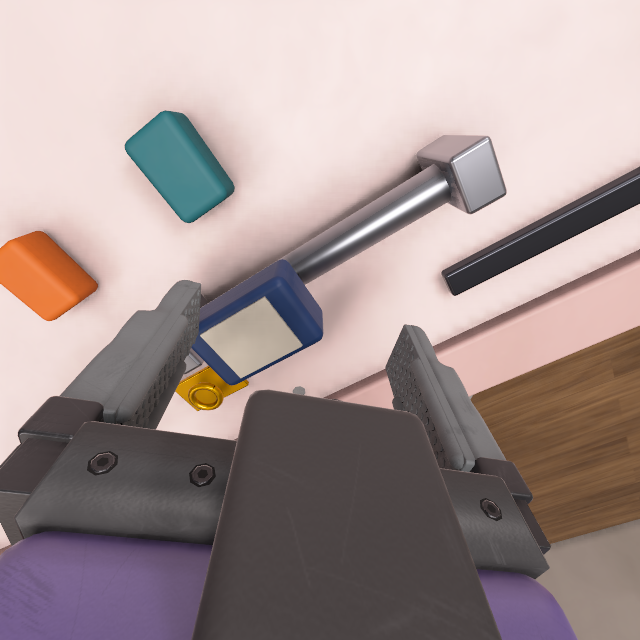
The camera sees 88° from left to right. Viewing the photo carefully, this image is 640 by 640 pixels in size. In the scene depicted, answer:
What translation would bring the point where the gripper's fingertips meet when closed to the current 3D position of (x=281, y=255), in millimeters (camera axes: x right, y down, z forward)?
(-23, -58, 117)

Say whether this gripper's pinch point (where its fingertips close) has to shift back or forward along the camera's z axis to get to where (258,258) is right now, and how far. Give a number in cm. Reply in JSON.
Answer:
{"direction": "forward", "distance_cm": 11.8}

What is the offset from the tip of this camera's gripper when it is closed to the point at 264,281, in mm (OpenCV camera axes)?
(-20, -24, 14)

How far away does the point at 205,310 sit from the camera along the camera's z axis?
194 millimetres

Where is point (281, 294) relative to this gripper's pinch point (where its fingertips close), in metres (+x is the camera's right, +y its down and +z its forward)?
(-0.011, -0.017, 0.011)

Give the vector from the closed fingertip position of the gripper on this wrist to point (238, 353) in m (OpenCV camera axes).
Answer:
(-0.037, 0.015, 0.028)

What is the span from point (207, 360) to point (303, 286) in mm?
71

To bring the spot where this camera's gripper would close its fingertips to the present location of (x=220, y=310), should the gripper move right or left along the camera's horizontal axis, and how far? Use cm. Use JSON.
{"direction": "left", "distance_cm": 4.5}

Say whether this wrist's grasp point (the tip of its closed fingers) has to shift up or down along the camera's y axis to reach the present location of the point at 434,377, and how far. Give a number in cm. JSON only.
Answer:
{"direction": "down", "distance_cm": 1.8}

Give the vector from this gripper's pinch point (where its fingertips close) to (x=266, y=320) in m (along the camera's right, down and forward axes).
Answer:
(-0.020, -0.004, 0.017)

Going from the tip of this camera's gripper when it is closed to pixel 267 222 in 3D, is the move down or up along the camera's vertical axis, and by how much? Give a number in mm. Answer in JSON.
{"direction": "up", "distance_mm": 82}

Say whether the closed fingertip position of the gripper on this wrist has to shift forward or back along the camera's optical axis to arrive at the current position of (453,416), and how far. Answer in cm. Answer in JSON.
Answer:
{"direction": "back", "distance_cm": 4.9}

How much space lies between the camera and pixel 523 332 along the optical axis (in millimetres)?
299

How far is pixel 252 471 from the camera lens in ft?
0.14

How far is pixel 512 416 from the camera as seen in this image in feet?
4.82

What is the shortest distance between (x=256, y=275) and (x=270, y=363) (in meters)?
0.05

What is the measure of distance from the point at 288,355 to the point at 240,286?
4.9cm

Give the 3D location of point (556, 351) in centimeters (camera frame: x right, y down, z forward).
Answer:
(22.4, 3.0, 31.1)

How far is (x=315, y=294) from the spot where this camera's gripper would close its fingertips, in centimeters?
13.9

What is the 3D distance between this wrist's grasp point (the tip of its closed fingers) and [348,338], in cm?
16.5
